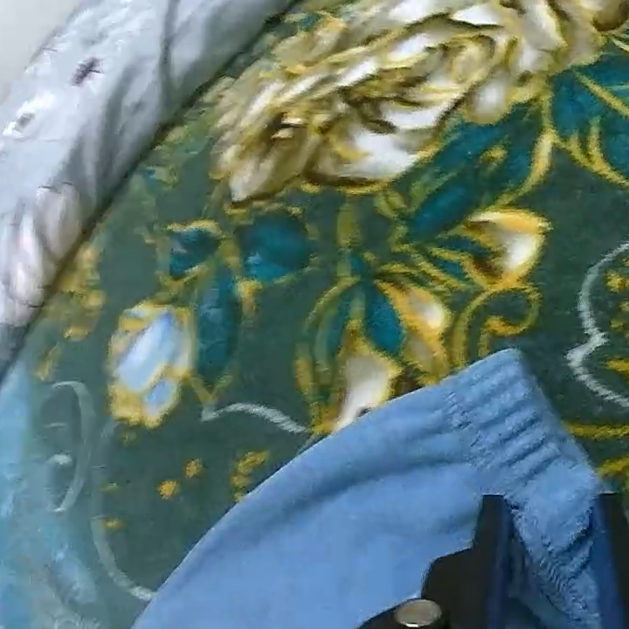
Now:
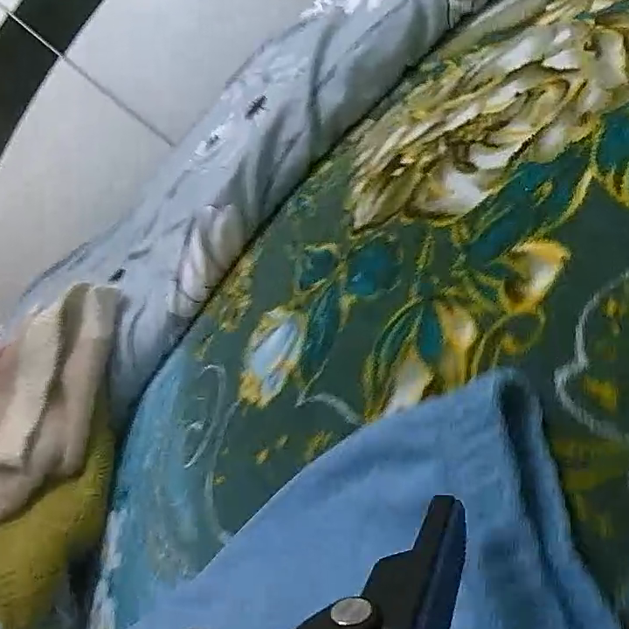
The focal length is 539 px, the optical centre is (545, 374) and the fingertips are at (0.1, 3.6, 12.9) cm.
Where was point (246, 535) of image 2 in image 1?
[192, 576]
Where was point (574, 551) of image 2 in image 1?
out of view
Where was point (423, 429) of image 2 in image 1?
[431, 424]
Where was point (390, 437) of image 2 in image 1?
[384, 436]
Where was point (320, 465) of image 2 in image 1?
[281, 481]
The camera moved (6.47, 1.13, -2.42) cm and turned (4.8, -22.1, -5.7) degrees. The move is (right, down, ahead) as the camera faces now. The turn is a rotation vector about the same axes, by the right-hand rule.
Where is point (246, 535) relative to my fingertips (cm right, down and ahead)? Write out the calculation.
Same point in image 1: (192, 576)
Lens distortion: too large to triangulate
Depth by eye ~ 22.1 cm
Right of the camera ~ -14.3 cm
Down from the camera ~ 7.7 cm
From the fingertips = (right, down, depth) - fingertips = (-14.3, 7.7, 22.1) - (0.1, 3.6, 12.9) = (-14.4, 4.1, 9.2) cm
Between the fingers? no
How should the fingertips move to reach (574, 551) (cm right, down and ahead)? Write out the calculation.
Same point in image 1: out of view, so can't triangulate
Depth by eye ~ 14.1 cm
Right of the camera ~ 0.8 cm
Down from the camera ~ 4.8 cm
From the fingertips = (right, down, depth) - fingertips = (0.8, 4.8, 14.1) - (0.1, 3.6, 12.9) = (0.7, 1.2, 1.2) cm
Between the fingers? maybe
